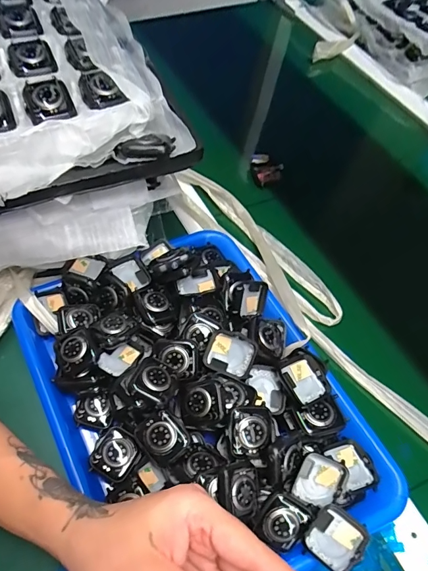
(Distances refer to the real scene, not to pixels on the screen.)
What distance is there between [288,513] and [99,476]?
153 millimetres

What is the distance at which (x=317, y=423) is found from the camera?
32.5 centimetres

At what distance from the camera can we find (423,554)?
304mm

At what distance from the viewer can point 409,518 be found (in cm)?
32.0

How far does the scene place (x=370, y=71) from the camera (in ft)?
2.53

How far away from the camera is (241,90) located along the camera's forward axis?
105.6 cm

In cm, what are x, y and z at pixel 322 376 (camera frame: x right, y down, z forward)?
(9.4, 8.6, 34.9)

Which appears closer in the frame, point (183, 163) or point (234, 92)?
point (183, 163)

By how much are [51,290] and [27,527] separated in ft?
0.78

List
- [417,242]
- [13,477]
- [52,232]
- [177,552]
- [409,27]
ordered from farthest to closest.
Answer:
[417,242] → [409,27] → [52,232] → [13,477] → [177,552]

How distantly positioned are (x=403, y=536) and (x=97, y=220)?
1.265ft

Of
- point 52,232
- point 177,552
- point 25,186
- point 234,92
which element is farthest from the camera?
point 234,92

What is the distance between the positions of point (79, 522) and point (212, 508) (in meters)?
0.08

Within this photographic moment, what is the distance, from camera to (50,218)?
0.35 metres

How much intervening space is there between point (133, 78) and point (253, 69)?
0.71 m

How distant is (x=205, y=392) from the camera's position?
0.31 m

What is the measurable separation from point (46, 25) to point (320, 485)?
490 millimetres

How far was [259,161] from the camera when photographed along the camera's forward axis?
57.5 cm

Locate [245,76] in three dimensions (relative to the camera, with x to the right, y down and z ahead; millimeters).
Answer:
(55, -457, 1039)

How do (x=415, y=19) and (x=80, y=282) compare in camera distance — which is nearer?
(x=80, y=282)

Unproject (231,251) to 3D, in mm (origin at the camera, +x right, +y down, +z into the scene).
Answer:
(15, -30, 463)

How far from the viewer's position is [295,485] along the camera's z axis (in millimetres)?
300

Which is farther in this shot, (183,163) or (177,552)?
(183,163)
